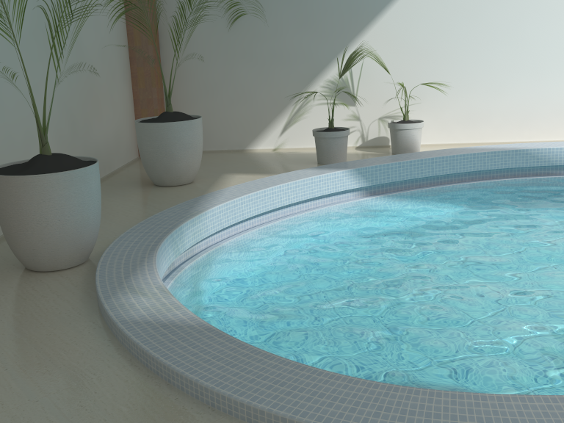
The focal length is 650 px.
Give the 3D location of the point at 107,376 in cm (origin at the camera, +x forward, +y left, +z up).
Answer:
(275, 74, -69)

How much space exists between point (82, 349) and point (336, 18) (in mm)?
5778

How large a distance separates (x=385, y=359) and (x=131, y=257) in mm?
1682

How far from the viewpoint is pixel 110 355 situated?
294 centimetres

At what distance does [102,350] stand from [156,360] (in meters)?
0.40

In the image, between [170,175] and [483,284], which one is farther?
[170,175]

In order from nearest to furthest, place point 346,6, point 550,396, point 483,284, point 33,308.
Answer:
1. point 550,396
2. point 33,308
3. point 483,284
4. point 346,6

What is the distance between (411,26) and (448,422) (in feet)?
20.6

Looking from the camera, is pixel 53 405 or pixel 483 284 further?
pixel 483 284

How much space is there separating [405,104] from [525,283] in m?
3.63

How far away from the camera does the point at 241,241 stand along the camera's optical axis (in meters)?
5.38

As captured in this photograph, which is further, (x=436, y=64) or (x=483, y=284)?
(x=436, y=64)

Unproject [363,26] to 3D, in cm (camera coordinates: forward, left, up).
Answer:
(772, -97, 220)

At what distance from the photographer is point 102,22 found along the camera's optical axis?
691 centimetres

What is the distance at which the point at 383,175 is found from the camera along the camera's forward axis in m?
6.65

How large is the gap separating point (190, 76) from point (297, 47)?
138cm

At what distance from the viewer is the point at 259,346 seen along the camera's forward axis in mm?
3525

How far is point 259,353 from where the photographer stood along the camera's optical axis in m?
2.72

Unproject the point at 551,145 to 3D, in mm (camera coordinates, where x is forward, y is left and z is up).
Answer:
(7241, -2985, 738)

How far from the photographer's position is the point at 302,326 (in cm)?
375

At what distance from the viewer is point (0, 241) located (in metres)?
4.79

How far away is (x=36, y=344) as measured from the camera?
3075 millimetres

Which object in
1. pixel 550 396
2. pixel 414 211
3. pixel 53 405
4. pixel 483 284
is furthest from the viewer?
pixel 414 211
